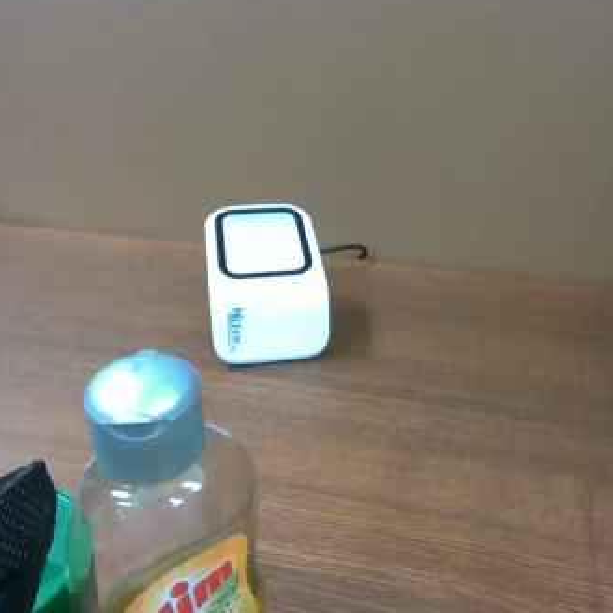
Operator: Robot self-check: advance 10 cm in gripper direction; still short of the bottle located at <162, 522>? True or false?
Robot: false
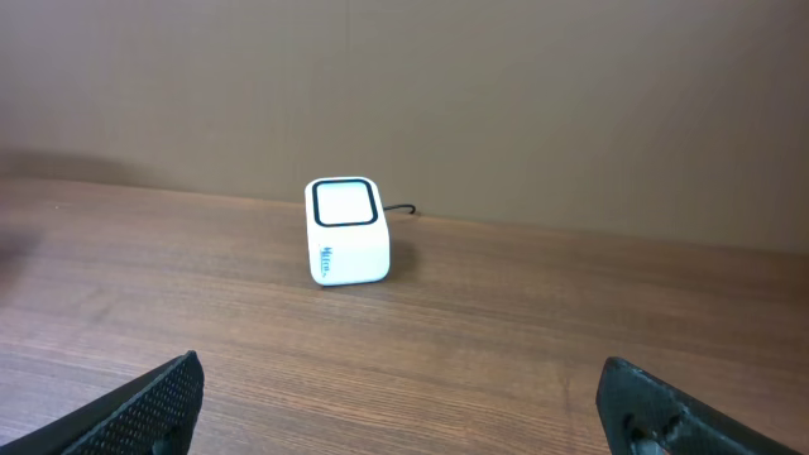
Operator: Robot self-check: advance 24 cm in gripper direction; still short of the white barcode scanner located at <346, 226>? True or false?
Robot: true
